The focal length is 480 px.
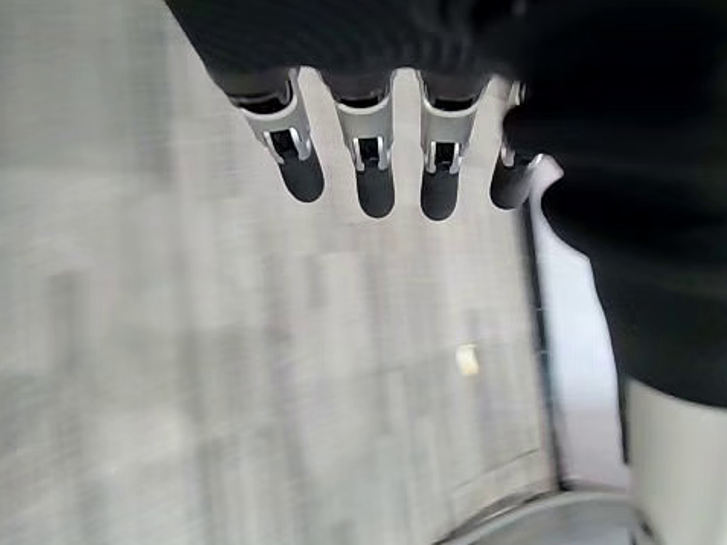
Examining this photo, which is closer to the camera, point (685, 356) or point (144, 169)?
point (685, 356)

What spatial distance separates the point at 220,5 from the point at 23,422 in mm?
565

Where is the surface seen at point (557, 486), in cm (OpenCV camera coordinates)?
(41.3, 45.9, 97.8)

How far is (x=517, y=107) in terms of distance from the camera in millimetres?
68

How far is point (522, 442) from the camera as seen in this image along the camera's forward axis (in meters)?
1.052

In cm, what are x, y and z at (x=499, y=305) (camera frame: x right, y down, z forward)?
(31.8, 7.7, 108.8)

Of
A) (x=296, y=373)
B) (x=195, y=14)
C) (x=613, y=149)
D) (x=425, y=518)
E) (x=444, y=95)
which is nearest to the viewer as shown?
(x=613, y=149)

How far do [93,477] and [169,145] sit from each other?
39.9 cm

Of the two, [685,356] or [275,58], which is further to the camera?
[275,58]

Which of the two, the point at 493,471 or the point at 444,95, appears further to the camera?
the point at 493,471

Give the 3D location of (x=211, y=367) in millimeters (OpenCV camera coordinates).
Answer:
(-196, 125, 650)

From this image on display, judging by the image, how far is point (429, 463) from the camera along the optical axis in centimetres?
91.6

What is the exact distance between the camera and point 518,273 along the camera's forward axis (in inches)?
41.14

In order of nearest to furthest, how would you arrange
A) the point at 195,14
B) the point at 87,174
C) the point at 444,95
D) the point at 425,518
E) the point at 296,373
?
the point at 195,14 < the point at 444,95 < the point at 87,174 < the point at 296,373 < the point at 425,518

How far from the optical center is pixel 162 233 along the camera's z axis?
2.071 ft

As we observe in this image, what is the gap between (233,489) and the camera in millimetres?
646

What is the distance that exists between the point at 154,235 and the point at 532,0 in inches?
25.02

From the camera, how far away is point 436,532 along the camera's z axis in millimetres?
902

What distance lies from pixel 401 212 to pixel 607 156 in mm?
918

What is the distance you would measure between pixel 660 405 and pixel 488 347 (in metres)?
1.055

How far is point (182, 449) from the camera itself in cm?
60.9

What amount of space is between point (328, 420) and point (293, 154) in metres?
0.665

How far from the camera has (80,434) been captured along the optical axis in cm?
54.0
